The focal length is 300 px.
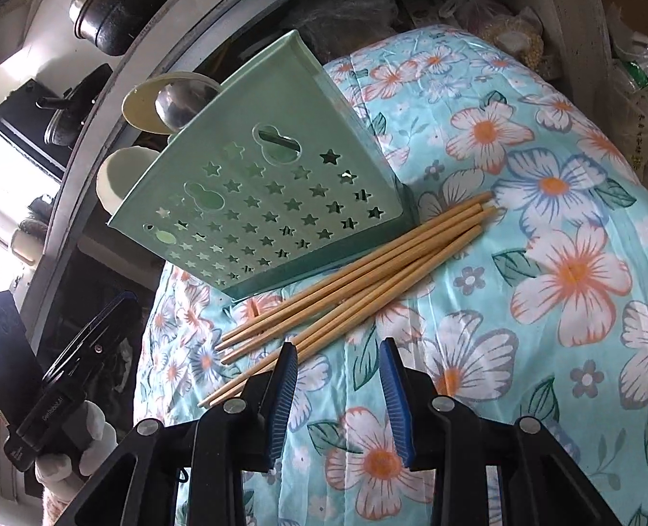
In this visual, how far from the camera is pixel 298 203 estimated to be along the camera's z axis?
0.572 feet

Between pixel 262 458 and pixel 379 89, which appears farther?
pixel 379 89

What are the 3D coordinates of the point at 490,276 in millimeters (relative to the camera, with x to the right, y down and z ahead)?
(92, 7, 145)

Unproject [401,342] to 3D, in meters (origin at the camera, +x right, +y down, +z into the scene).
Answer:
(0.044, 0.045, 0.160)

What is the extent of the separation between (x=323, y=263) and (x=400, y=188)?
0.078 meters

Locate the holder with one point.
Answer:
(267, 199)

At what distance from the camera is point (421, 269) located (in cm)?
17.0

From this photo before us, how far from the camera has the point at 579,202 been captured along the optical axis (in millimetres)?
121

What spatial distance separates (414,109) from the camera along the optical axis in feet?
0.771

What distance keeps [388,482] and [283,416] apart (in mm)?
86

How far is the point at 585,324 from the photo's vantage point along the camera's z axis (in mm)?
100

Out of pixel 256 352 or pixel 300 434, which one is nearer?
pixel 300 434

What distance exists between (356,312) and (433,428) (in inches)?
4.69

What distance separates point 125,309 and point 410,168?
22.8 cm

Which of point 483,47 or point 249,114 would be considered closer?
point 249,114

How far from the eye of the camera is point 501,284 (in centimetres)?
13.9

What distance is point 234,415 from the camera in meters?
0.069

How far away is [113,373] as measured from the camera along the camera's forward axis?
1.029m
